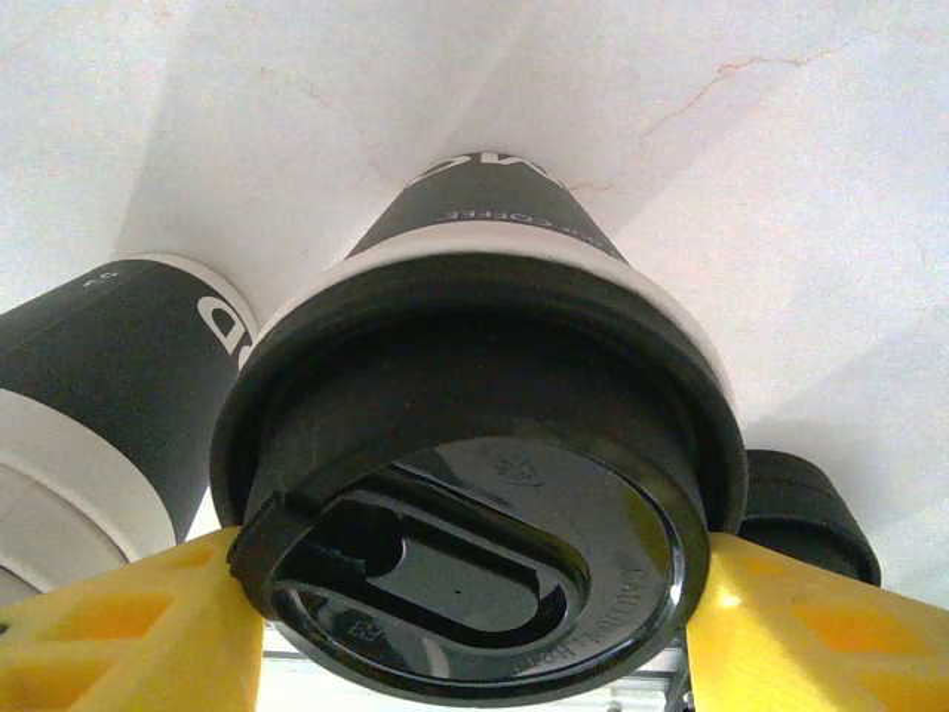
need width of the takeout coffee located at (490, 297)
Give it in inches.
3.2
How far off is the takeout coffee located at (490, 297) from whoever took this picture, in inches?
3.0
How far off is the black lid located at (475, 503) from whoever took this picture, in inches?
3.2
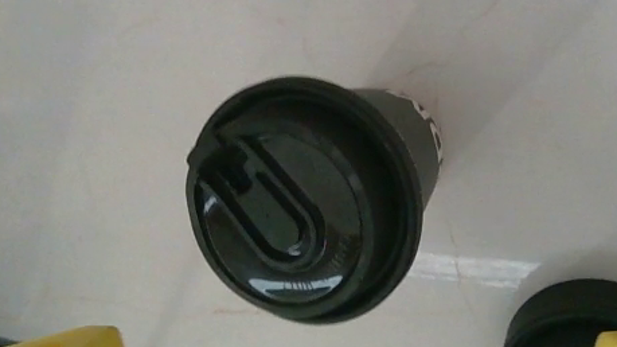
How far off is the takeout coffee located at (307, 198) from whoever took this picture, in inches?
6.6
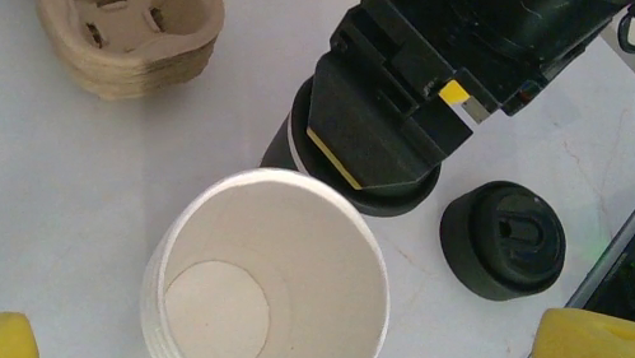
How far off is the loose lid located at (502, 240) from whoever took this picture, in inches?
14.2
